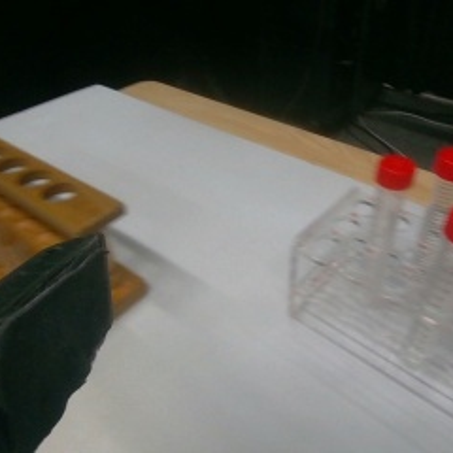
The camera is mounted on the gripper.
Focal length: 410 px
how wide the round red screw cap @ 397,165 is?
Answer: 1.8cm.
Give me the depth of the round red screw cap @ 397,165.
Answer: 21.8cm.
